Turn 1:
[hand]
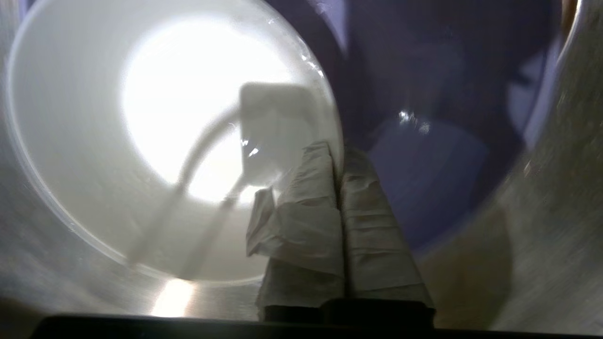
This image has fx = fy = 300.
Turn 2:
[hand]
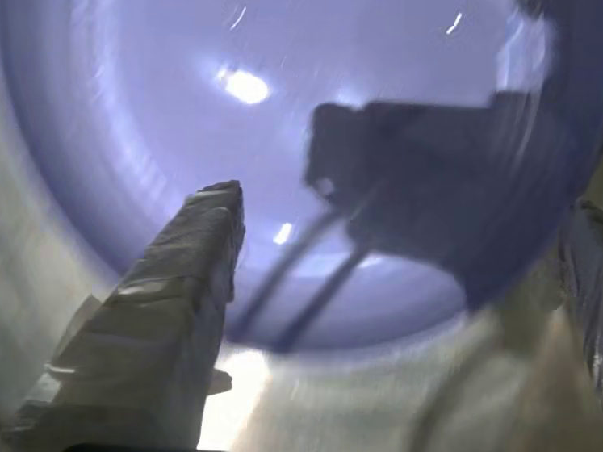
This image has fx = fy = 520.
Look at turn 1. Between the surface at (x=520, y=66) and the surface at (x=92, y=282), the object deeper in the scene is the surface at (x=92, y=282).
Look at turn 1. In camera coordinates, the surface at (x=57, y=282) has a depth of 205 mm.
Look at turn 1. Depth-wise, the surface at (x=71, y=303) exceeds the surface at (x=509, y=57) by 80 mm.
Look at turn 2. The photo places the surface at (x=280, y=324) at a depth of 200 mm.
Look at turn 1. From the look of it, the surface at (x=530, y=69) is 134 mm from the camera.
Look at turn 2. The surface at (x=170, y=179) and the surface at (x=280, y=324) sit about 70 mm from each other.
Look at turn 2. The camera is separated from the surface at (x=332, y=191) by 195 mm.
